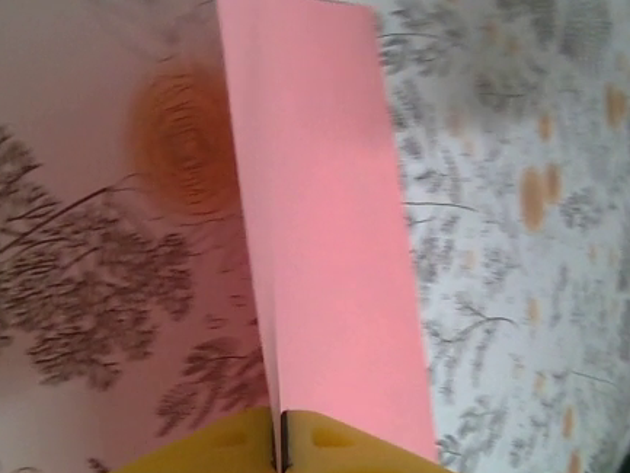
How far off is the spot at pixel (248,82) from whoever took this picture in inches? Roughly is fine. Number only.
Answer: 7
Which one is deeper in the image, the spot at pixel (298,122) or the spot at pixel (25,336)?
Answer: spot at pixel (298,122)
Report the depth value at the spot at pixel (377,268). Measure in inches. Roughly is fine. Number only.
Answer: 9
